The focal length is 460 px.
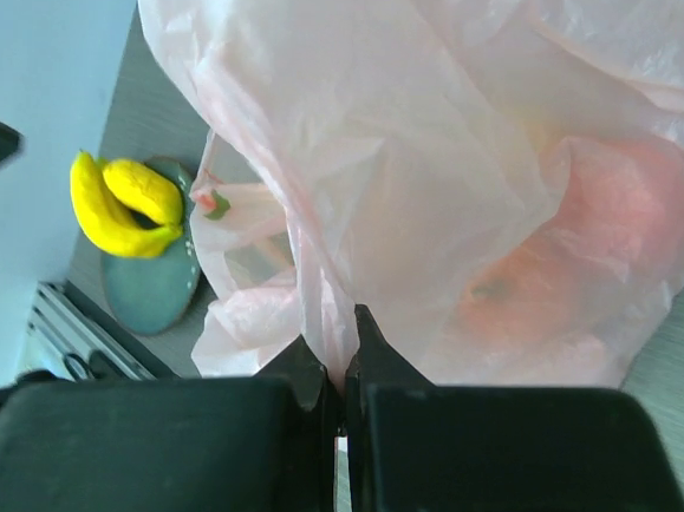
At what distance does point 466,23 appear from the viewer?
0.248 m

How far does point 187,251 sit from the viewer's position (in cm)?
52.0

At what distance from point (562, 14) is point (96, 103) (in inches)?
27.41

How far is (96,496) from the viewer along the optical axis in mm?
30

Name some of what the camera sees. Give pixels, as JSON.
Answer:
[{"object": "bag", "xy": [448, 150]}]

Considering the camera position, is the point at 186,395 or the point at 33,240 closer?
the point at 186,395

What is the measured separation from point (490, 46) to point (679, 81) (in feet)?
0.346

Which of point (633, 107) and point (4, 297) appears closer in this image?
point (633, 107)

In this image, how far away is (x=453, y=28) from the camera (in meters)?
0.247

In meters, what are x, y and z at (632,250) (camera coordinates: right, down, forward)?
(0.166, -0.003, 0.258)

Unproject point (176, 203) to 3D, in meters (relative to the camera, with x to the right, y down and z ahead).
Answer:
(-0.186, -0.059, 0.526)

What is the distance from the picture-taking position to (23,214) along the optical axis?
0.711 meters

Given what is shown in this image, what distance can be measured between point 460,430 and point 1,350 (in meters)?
0.933

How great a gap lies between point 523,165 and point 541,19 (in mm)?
81

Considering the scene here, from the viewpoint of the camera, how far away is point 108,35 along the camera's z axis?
2.287ft

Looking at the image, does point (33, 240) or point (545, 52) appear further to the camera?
point (33, 240)

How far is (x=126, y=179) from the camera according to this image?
0.526 m

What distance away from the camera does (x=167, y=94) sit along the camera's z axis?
0.590 meters
